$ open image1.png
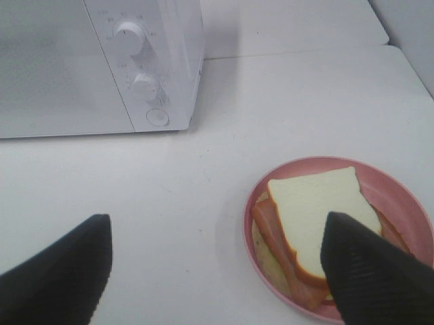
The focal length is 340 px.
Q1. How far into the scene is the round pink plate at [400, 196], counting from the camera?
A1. 41.5 cm

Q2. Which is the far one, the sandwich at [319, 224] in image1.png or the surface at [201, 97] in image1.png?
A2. the surface at [201, 97] in image1.png

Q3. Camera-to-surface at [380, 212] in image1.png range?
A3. 42.2 cm

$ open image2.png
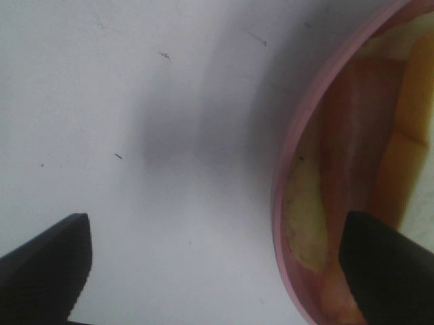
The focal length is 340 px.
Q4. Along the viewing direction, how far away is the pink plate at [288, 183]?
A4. 16.4 cm

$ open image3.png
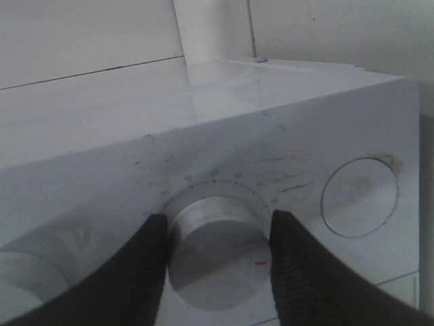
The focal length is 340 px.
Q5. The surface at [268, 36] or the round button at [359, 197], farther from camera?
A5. the surface at [268, 36]

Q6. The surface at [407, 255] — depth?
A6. 15.6 cm

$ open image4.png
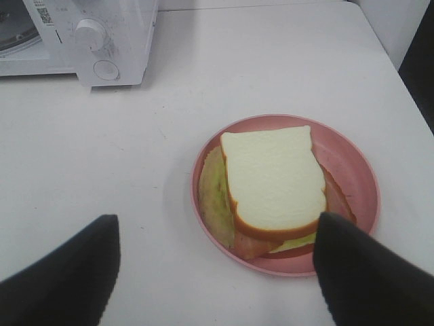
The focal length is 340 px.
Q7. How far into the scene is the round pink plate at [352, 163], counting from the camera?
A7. 41.1 cm

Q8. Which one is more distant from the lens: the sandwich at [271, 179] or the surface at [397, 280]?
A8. the sandwich at [271, 179]

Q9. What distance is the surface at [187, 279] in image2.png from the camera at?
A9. 20.1 cm

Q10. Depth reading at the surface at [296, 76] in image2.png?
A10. 16.5 cm

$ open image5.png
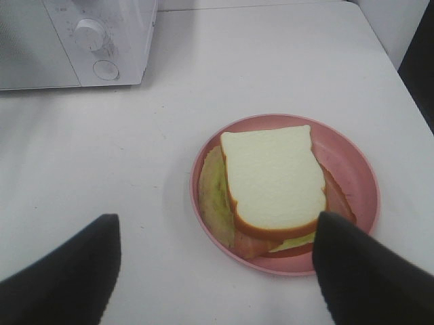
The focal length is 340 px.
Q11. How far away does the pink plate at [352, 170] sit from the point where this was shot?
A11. 41.0 cm

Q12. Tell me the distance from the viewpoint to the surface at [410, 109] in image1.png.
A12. 56.0 cm

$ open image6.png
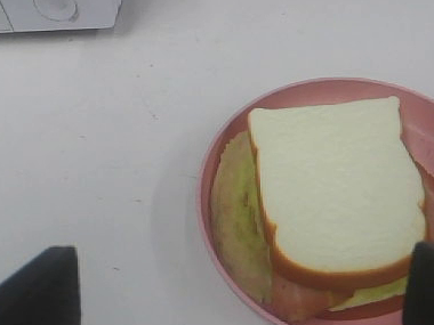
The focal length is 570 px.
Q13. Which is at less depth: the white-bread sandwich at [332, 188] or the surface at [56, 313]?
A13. the surface at [56, 313]

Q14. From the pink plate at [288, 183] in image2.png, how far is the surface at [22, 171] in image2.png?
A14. 13.2 cm

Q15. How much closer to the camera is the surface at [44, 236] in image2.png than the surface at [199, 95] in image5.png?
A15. 43.0 cm

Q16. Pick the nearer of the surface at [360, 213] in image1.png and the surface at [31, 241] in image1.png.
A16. the surface at [360, 213] in image1.png

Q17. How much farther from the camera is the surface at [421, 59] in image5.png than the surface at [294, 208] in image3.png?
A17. 43.2 cm

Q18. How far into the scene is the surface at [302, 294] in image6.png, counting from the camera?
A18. 34.1 cm

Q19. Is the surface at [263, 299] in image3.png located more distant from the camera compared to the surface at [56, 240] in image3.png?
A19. yes

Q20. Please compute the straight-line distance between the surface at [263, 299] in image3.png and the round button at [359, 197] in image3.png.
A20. 5.9 cm

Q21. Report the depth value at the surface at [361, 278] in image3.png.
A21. 7.8 cm

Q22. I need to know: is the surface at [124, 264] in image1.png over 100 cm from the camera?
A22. no

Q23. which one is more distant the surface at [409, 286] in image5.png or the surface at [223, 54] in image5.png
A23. the surface at [223, 54] in image5.png

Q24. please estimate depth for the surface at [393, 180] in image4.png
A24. 41.9 cm

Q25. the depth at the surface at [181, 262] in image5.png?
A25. 36.1 cm

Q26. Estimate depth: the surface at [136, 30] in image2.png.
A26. 15.3 cm

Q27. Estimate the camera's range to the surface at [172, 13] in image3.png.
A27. 87.6 cm

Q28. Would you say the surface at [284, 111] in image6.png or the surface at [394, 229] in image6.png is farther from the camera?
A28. the surface at [284, 111] in image6.png

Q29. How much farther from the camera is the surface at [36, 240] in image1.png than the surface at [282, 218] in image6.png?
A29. 12.2 cm

